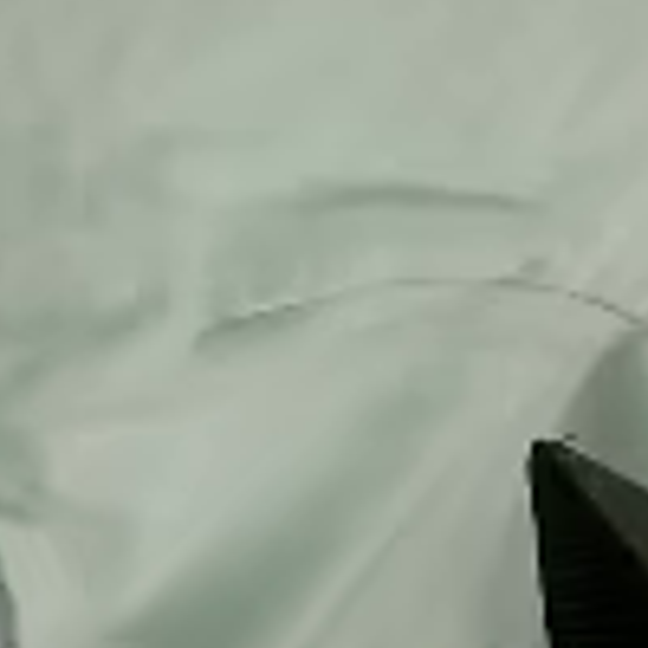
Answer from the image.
[request] How far is the spot at pixel (508, 3) to the spot at pixel (521, 139), in cm? Format: JSON
[reply] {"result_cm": 3.3}
[request] Estimate the distance from the camera to the spot at pixel (437, 165). Report lengths in cm. Format: JSON
[reply] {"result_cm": 27.0}
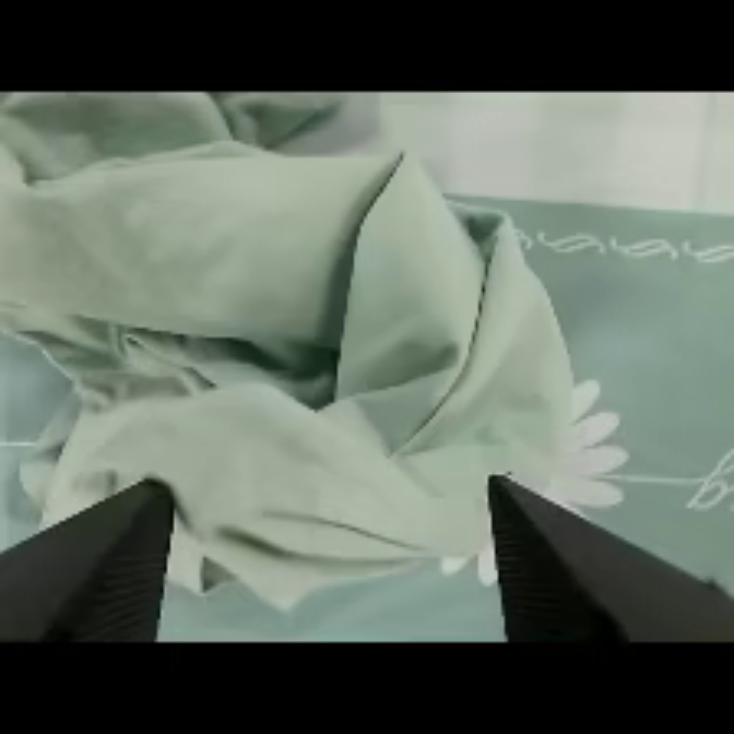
[request] How far is the spot at pixel (371, 152) to the spot at pixel (565, 240), in cm? Format: JSON
[reply] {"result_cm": 10.1}
[request] Estimate the distance from the camera to the spot at pixel (729, 172). Report lengths in cm. Format: JSON
[reply] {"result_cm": 37.2}
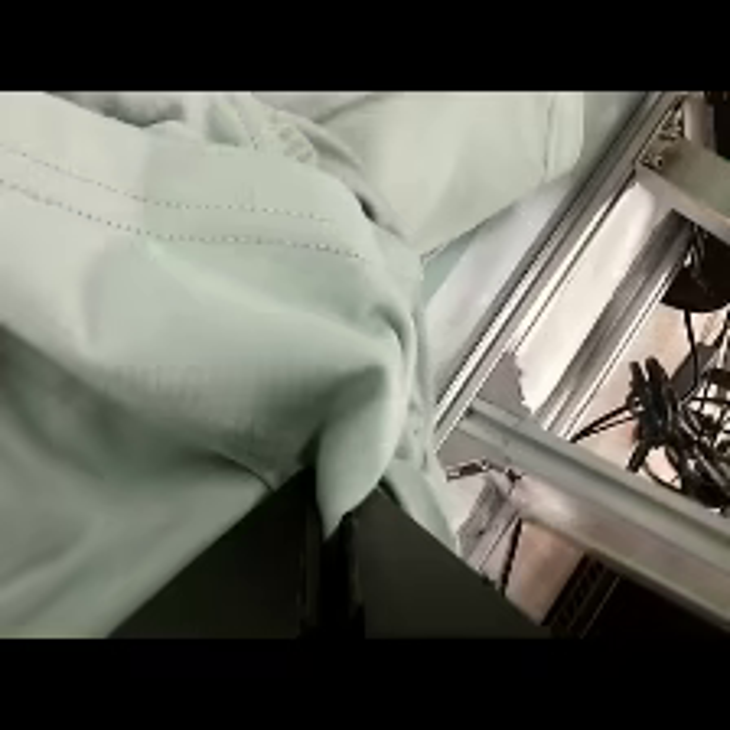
[request] How far is the spot at pixel (438, 151) to the spot at pixel (513, 252), in cm? Format: JSON
[reply] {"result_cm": 9.7}
[request] Estimate the distance from the camera to the spot at pixel (513, 252). Report lengths in cm. Format: JSON
[reply] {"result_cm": 37.6}
